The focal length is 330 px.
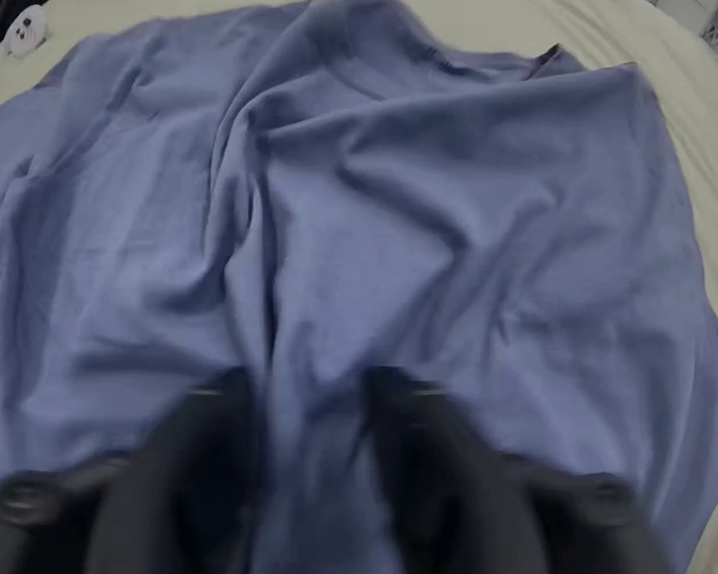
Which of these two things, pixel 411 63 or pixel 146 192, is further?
pixel 411 63

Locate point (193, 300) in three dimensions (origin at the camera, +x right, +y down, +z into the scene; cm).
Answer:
(-7.9, 0.9, 14.5)

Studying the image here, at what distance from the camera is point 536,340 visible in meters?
0.157

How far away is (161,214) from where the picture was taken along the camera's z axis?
0.509 ft

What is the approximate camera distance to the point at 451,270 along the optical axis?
15.9 centimetres

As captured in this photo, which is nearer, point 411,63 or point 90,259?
point 90,259

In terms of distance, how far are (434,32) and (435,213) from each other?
0.479ft

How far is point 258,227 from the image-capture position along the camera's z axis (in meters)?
0.151

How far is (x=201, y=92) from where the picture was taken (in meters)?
0.176

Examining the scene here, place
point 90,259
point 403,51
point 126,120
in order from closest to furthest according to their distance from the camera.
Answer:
point 90,259
point 126,120
point 403,51

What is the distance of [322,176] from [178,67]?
157mm

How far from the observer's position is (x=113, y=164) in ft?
0.533

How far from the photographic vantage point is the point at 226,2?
0.190 meters

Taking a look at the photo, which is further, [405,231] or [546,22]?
[546,22]

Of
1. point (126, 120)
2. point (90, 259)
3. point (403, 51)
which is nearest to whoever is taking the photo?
point (90, 259)

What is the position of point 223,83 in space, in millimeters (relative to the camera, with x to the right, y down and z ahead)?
(-90, -136, 178)

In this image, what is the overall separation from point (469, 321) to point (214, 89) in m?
0.212

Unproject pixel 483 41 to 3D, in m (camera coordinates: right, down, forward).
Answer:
(0.100, -0.175, 0.187)

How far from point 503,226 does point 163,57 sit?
27.8 cm

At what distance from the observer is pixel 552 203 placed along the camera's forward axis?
0.567 ft

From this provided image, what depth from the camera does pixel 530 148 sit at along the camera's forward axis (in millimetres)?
175

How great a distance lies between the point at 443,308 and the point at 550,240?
0.077 m

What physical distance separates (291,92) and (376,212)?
93 millimetres
